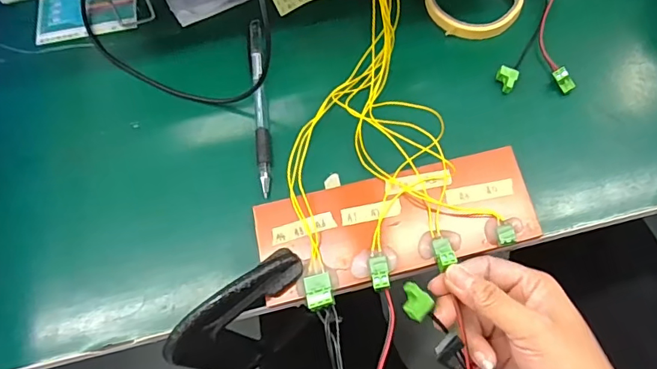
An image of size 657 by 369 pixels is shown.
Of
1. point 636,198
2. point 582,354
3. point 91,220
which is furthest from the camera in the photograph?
point 91,220

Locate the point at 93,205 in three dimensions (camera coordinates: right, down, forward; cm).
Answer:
(-17.4, 1.5, 40.7)

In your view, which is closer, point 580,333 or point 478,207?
point 580,333

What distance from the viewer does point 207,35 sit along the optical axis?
440mm

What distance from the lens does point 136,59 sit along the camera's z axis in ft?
1.451

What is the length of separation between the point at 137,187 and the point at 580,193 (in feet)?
1.122

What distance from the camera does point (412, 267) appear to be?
1.087 feet

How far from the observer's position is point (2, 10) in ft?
1.536

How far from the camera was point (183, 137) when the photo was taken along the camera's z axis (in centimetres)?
41.1

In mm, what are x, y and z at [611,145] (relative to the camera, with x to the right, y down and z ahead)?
(224, -31, 348)

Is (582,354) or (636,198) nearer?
(582,354)

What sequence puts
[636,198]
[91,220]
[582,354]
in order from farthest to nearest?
[91,220], [636,198], [582,354]

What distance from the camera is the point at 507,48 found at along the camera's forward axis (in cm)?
39.0

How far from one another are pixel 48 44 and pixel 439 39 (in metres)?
0.335

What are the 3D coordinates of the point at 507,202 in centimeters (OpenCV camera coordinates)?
(13.1, 1.3, 33.6)

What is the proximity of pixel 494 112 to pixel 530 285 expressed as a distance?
0.473ft

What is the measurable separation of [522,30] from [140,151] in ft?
1.091

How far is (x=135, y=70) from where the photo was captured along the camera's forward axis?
0.439 meters

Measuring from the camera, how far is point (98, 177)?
41.5 centimetres

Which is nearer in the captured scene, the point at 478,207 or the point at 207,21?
the point at 478,207

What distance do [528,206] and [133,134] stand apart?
0.315 m

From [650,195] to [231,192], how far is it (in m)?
0.318

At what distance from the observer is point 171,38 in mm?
444
